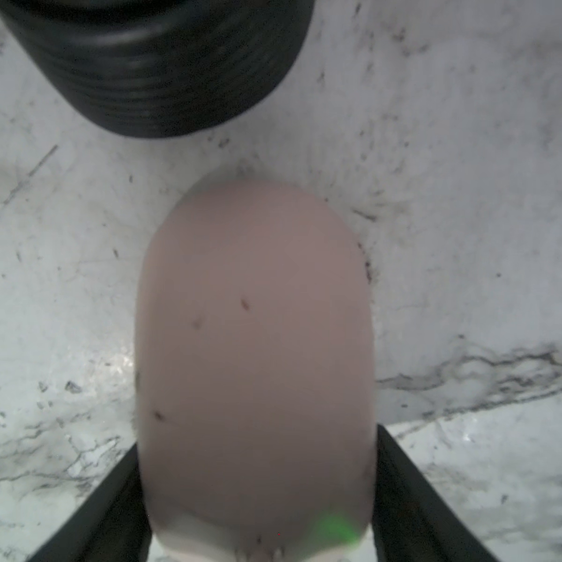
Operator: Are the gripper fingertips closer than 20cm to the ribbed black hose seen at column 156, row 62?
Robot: Yep
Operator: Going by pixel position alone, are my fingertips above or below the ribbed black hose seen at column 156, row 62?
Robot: Below
